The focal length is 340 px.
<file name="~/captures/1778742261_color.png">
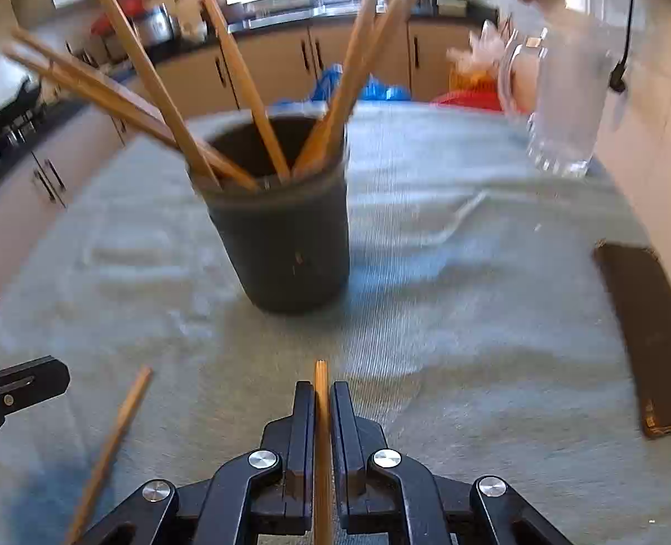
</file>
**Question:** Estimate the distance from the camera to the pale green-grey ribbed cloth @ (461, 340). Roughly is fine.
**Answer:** 7 inches.

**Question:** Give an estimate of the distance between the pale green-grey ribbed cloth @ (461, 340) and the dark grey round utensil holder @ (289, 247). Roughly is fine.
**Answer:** 4 inches.

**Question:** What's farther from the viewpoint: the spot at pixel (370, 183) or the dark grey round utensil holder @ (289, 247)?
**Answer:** The spot at pixel (370, 183).

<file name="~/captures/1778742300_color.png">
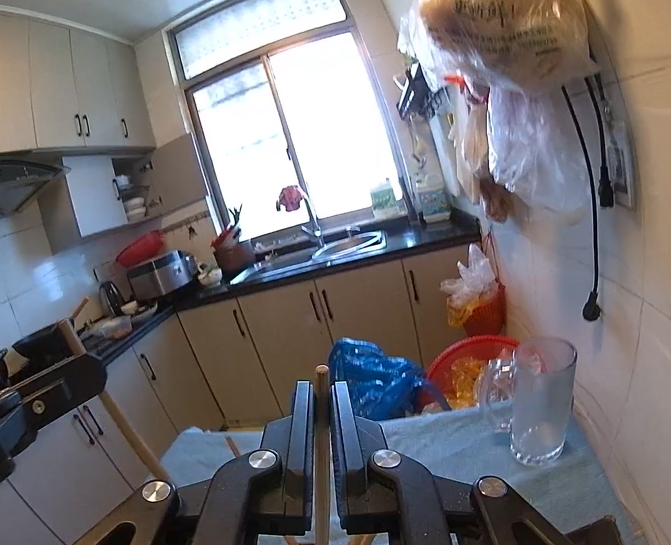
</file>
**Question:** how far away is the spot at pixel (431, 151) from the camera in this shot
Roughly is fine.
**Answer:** 62 inches.

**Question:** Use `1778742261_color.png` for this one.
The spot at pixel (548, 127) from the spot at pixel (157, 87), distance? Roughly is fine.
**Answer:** 14 inches.

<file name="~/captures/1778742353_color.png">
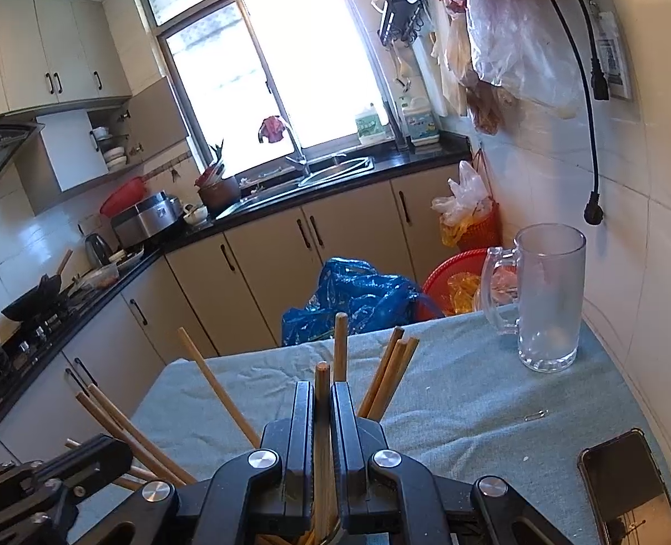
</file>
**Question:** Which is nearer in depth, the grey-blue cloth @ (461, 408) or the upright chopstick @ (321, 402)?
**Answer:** The upright chopstick.

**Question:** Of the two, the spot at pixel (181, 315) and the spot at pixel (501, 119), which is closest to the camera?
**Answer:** The spot at pixel (501, 119).

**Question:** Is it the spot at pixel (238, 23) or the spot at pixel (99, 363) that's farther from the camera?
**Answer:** The spot at pixel (238, 23).

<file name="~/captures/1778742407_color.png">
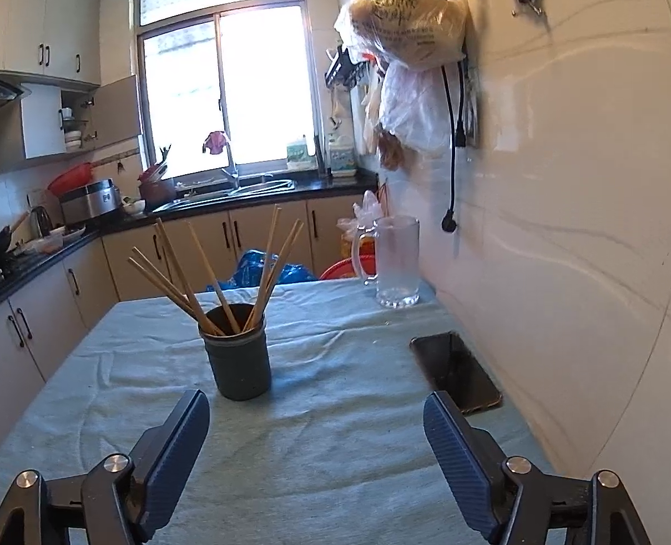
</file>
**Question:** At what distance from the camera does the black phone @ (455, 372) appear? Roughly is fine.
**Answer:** 16 inches.

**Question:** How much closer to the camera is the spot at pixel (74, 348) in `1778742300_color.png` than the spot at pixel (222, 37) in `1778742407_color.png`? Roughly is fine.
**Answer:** 65 inches.

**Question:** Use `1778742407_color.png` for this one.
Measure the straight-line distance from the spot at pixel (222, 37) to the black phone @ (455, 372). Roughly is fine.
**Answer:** 91 inches.

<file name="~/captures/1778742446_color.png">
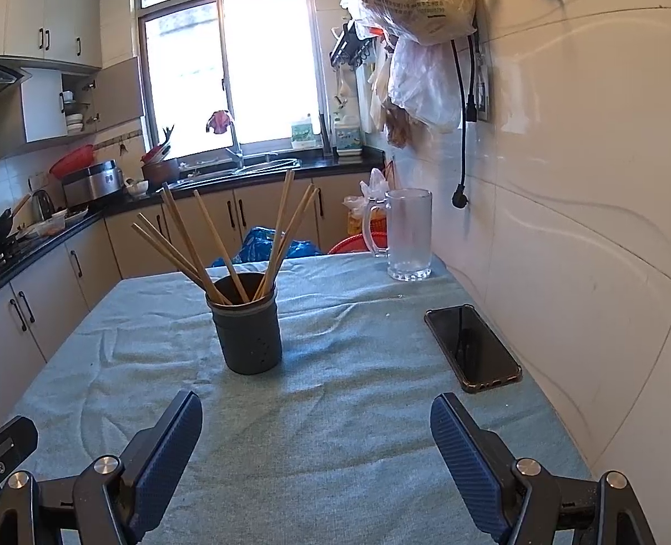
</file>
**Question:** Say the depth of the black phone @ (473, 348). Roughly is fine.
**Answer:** 16 inches.

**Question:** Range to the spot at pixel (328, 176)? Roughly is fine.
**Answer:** 60 inches.

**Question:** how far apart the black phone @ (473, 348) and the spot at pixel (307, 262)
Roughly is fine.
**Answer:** 15 inches.

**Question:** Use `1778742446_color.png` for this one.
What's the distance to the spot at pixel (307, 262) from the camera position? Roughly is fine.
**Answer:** 27 inches.

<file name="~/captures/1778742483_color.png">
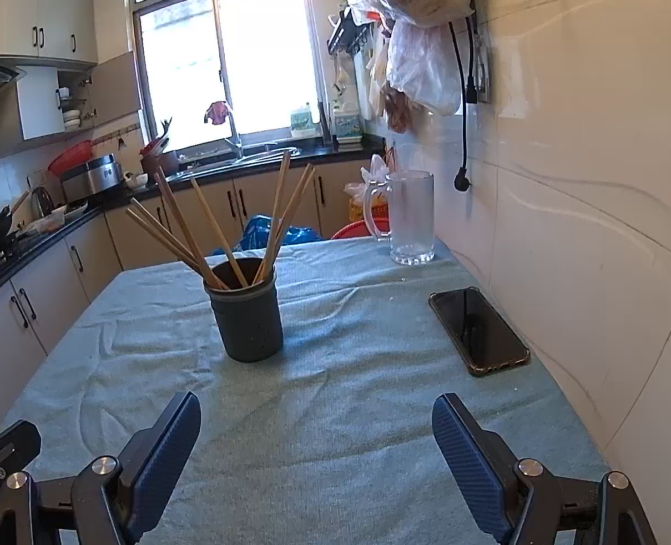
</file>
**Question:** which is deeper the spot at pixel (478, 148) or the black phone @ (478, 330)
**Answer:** The spot at pixel (478, 148).

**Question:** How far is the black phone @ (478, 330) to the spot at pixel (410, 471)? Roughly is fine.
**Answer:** 8 inches.

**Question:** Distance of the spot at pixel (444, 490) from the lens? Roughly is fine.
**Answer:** 9 inches.

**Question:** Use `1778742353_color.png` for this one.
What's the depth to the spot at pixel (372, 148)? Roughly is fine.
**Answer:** 68 inches.

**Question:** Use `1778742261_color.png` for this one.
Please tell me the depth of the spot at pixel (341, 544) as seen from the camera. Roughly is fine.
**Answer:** 5 inches.

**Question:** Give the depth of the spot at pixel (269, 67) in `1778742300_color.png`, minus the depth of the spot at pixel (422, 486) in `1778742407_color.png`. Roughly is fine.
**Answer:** 60 inches.

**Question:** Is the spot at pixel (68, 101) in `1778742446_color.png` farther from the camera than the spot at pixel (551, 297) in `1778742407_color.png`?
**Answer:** Yes.

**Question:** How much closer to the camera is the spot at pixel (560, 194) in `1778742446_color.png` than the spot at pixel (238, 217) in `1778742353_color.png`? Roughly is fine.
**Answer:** 38 inches.

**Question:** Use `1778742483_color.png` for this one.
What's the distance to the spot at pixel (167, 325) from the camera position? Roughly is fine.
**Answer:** 18 inches.

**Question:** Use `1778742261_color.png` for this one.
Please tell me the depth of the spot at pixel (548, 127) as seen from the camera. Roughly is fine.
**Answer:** 11 inches.

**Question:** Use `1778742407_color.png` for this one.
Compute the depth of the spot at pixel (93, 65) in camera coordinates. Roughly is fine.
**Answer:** 58 inches.

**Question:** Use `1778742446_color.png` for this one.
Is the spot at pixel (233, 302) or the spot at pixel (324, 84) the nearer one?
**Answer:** The spot at pixel (233, 302).

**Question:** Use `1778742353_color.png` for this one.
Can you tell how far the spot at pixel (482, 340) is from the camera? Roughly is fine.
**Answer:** 16 inches.

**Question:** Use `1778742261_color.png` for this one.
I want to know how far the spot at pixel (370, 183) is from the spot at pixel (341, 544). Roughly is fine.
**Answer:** 11 inches.

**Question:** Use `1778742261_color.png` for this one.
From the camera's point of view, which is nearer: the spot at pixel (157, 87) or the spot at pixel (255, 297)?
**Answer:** The spot at pixel (157, 87).

